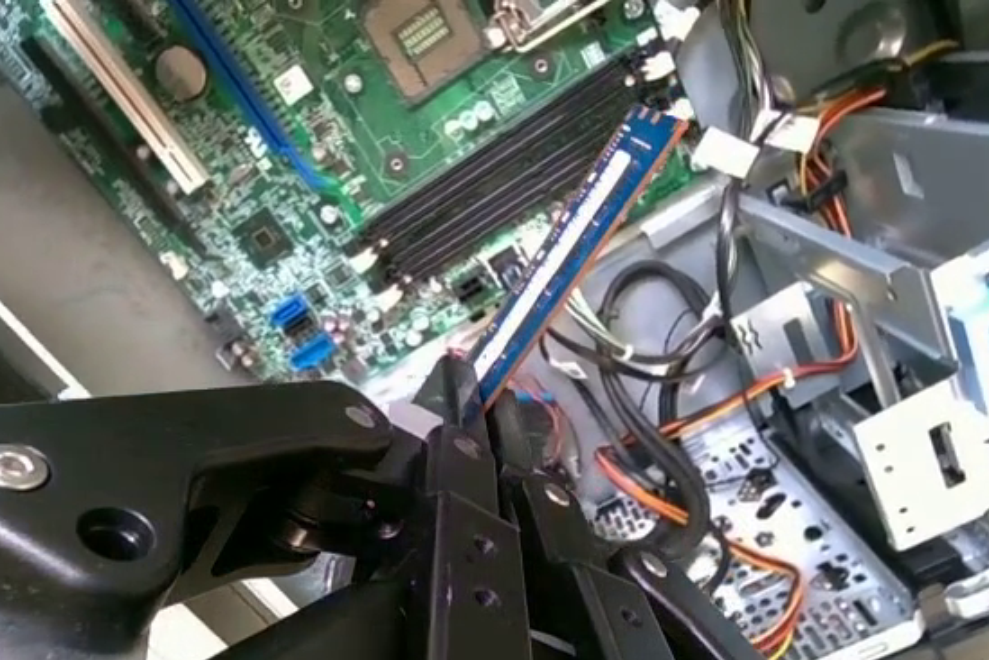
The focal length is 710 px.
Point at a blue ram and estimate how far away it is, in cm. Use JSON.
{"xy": [571, 244], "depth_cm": 14.4}
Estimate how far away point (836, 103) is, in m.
0.289
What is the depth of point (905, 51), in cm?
31.7
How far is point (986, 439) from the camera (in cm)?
23.4
